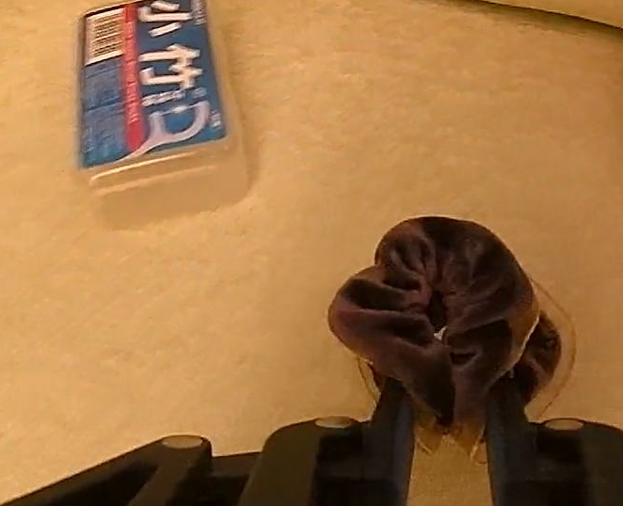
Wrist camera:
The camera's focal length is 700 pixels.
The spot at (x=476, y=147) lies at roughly 24.8 centimetres from the camera.
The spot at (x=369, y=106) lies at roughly 25.8 centimetres from the camera.
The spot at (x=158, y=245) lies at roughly 23.3 centimetres from the camera.
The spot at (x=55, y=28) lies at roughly 28.0 centimetres from the camera.
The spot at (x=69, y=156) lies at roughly 25.0 centimetres from the camera.
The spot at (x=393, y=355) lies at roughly 12.4 centimetres from the camera.
